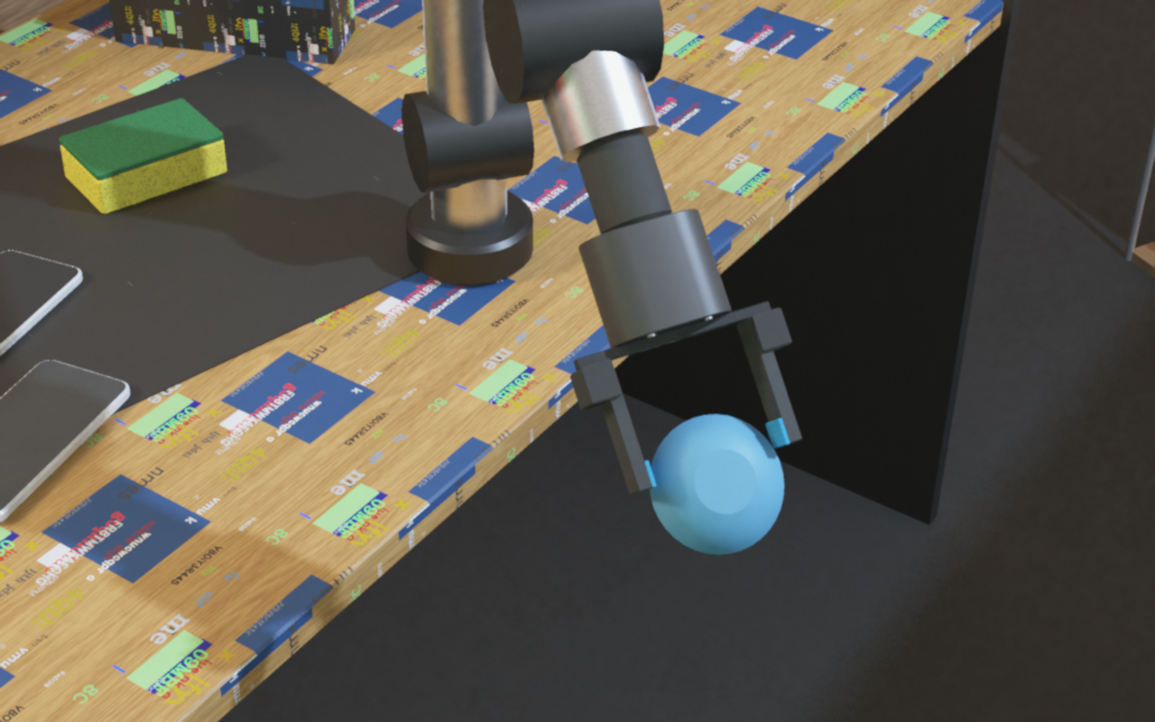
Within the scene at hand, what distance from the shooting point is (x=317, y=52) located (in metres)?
1.772

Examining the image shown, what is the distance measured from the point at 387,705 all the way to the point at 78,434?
803mm

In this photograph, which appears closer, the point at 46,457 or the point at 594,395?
the point at 594,395

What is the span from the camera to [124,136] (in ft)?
5.230

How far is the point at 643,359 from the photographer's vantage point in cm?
243.8

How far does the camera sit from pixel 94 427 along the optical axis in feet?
4.424

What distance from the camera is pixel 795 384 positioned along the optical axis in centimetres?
231.0

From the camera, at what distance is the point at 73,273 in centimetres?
149.1

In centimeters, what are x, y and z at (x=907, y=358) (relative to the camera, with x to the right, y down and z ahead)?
(37.0, -0.3, 219.0)

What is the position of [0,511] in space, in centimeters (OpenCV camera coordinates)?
(-37.7, 9.8, 127.4)

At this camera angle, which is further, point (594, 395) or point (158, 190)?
point (158, 190)

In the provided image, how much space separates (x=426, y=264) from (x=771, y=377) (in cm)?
48.0

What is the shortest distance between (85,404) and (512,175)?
35.7 centimetres

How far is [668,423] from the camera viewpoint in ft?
8.018

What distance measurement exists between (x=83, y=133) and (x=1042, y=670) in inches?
45.96

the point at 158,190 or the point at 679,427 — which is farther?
the point at 158,190

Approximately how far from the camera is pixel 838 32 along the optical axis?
1837 mm
